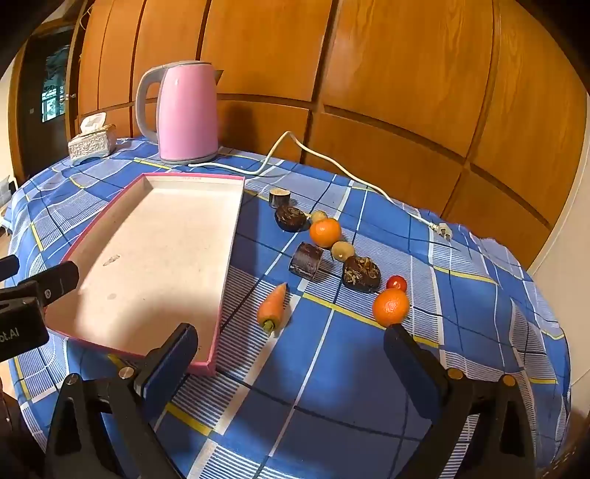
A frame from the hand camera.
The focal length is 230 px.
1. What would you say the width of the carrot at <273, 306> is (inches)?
Something like 0.8 inches.
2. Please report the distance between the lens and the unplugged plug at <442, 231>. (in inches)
About 14.8 inches from the camera.
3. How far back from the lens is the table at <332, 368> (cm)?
It's about 17.0 centimetres away.
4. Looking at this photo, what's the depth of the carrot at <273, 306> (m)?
Its depth is about 0.188 metres.
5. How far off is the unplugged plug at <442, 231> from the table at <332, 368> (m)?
I get 0.367 metres.
